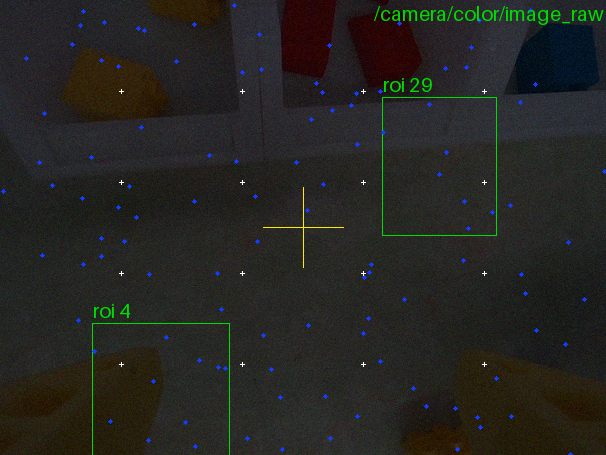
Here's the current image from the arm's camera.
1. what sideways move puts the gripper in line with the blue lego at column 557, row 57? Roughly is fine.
155 mm to the right
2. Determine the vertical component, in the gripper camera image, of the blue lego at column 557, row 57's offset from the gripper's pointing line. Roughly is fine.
53 mm up
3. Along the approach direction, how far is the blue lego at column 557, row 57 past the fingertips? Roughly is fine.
188 mm
